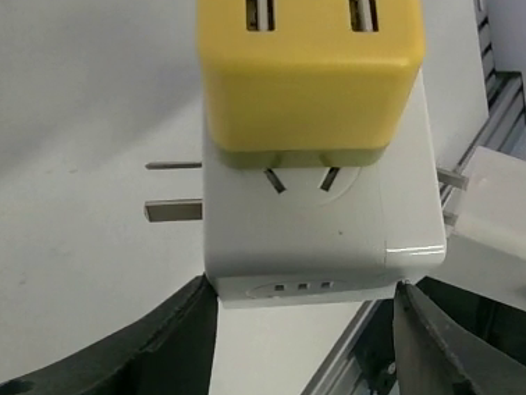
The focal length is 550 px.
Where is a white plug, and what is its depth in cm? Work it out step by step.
Pixel: (292, 234)
Opposite edges: (203, 216), (437, 180)
Size in pixels = √((437 − 203)² + (216 − 180)²) = 237 px
Actual size ≈ 5.7 cm
Distance = focal length × actual size / size in pixels = 550 × 5.7 / 237 = 13.2 cm
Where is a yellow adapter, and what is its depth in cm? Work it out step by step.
Pixel: (311, 35)
Opposite edges: (199, 58), (422, 58)
Size in pixels = 422 − 199 = 223 px
Actual size ≈ 3.8 cm
Distance = focal length × actual size / size in pixels = 550 × 3.8 / 223 = 9.4 cm
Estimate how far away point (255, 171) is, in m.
0.13
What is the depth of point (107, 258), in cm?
23.6
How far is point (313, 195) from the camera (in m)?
0.13
